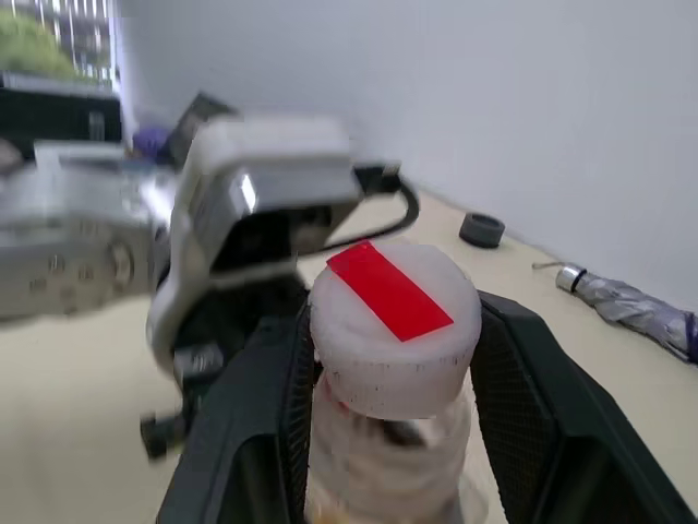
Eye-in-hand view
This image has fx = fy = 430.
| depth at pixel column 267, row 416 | 61 millimetres |
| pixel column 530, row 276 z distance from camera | 588 millimetres |
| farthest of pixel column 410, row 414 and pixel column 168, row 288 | Pixel column 168, row 288 |
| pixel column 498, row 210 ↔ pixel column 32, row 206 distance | 670 millimetres |
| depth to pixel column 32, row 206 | 161 millimetres |
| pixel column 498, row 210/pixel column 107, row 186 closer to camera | Pixel column 107, row 186 |
